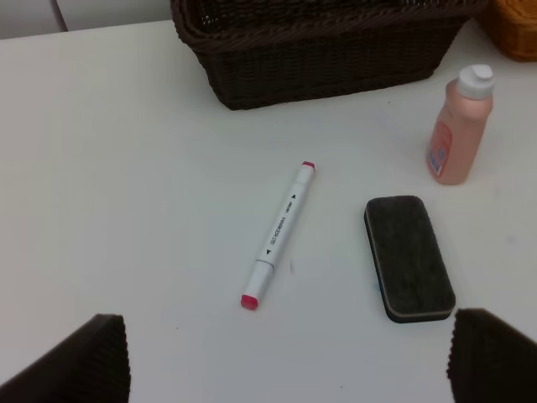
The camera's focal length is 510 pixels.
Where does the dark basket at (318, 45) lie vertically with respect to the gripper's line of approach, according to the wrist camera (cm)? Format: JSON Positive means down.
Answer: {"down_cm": -2.4}
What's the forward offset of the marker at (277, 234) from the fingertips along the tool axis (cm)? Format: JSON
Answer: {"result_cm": 30.2}
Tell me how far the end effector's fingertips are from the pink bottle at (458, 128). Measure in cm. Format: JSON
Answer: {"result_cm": 35.6}
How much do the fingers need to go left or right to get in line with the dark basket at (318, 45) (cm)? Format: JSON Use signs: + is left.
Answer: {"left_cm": -4.2}
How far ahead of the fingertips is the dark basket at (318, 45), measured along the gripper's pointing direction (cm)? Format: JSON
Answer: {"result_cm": 41.0}
